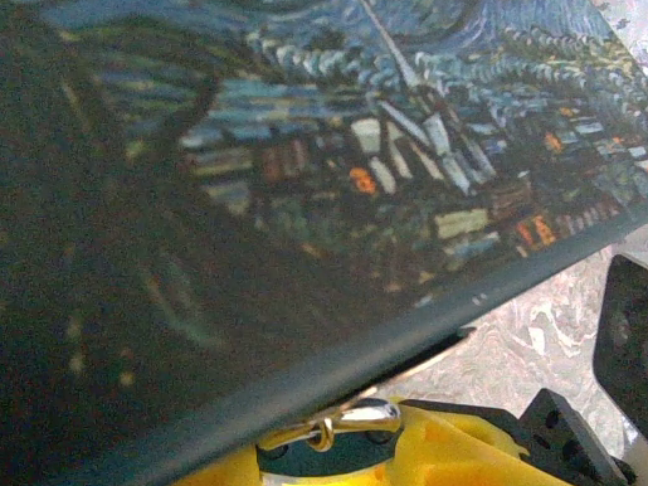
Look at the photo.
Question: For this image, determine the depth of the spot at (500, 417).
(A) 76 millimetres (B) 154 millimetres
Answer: B

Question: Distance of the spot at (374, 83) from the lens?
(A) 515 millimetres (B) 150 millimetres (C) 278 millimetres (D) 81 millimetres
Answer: D

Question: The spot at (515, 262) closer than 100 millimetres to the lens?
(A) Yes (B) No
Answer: A

